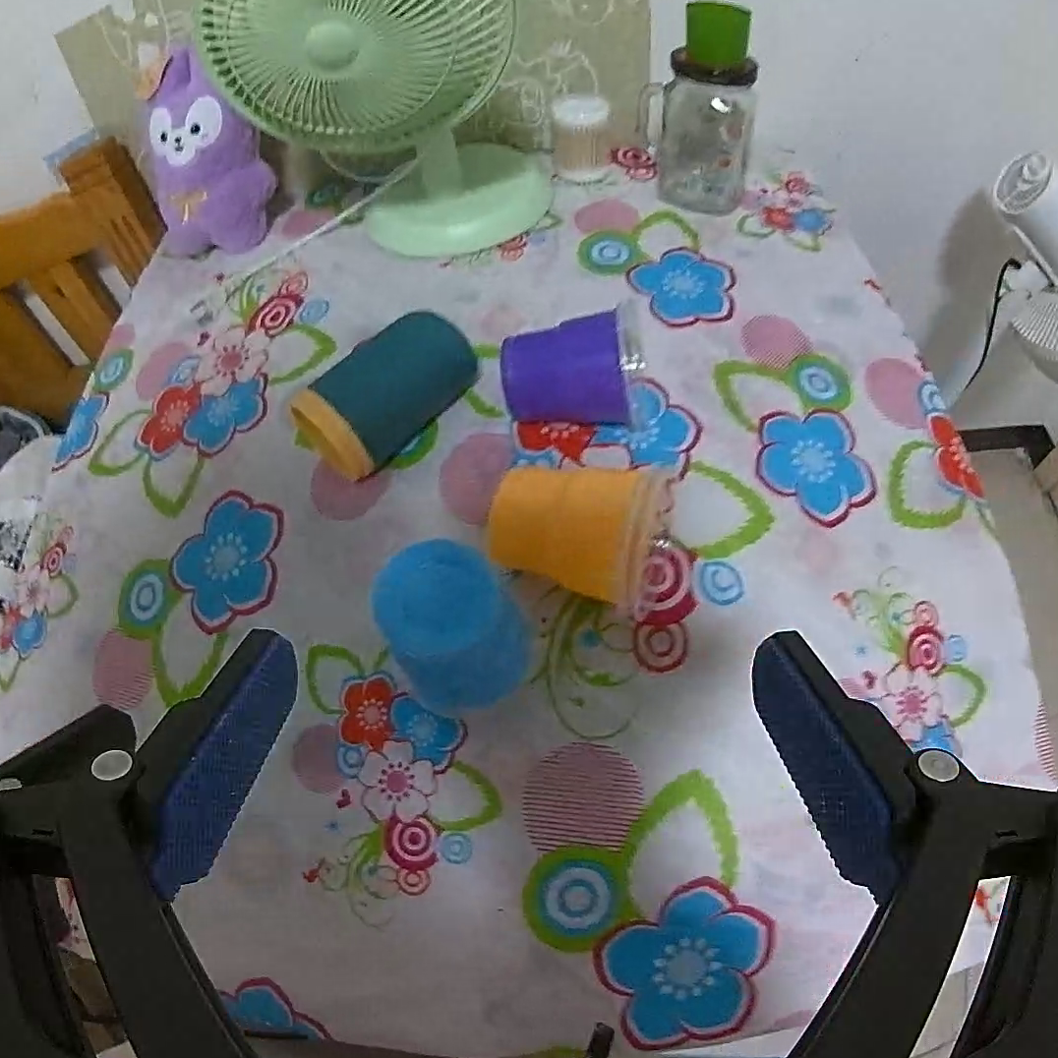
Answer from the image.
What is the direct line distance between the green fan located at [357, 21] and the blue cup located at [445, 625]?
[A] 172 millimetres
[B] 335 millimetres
B
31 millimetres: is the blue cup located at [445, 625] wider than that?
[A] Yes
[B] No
A
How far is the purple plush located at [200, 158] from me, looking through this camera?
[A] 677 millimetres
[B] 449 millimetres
B
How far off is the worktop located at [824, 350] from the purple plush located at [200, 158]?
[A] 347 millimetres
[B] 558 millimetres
B
